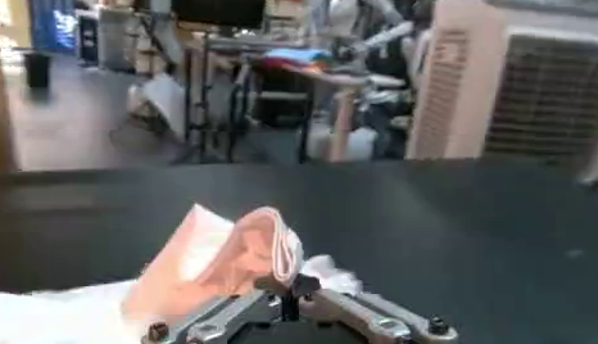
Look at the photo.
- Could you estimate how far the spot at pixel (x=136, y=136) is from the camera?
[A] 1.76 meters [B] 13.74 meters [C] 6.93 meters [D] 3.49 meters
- D
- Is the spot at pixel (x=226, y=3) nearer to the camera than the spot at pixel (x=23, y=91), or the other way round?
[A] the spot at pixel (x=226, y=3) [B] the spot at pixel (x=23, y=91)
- A
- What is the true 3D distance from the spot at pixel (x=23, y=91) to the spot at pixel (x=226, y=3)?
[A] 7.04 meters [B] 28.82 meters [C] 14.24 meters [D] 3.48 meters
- D
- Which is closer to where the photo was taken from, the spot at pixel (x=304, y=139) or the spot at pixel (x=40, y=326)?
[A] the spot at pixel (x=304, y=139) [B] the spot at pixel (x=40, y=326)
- B
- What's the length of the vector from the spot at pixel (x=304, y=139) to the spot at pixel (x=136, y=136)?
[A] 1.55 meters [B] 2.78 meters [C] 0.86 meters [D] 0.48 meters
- A
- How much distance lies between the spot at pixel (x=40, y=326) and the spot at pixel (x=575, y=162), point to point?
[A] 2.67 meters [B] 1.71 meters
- B
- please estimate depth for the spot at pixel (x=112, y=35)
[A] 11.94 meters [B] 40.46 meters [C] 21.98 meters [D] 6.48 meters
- D
